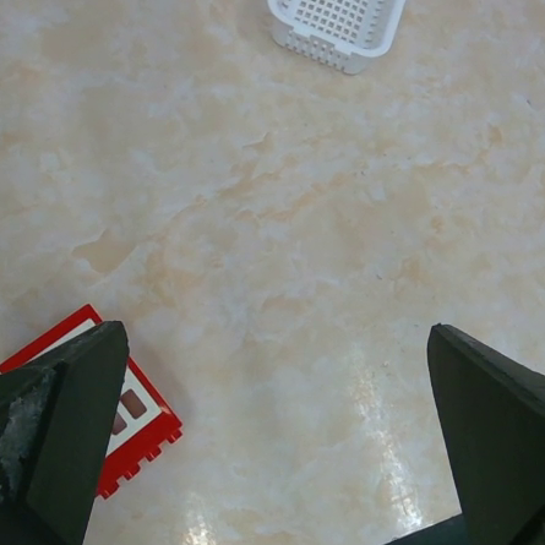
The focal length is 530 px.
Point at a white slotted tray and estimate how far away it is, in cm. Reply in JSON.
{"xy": [334, 11], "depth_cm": 47.1}
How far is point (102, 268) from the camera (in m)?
0.368
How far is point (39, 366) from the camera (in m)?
0.106
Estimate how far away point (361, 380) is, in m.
0.382
